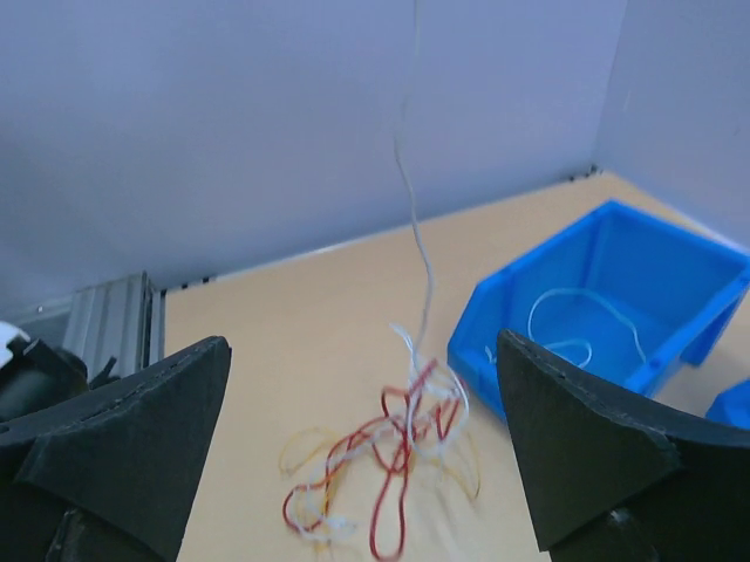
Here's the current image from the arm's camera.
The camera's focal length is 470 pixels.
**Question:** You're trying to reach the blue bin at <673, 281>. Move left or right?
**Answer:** right

